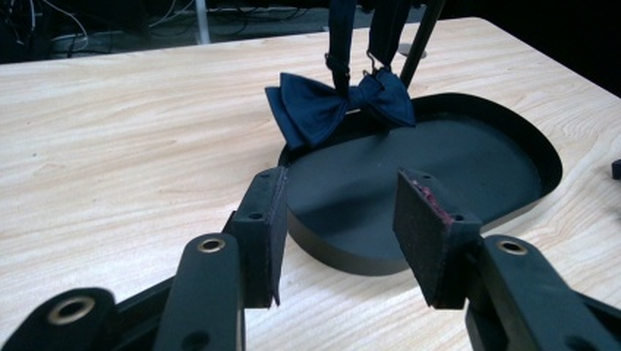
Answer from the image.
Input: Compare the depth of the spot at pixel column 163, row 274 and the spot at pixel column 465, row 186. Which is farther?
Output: The spot at pixel column 465, row 186
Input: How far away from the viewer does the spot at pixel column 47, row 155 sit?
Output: 0.275 meters
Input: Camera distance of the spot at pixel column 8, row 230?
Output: 0.228 meters
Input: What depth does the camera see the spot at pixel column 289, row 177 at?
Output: 0.292 meters
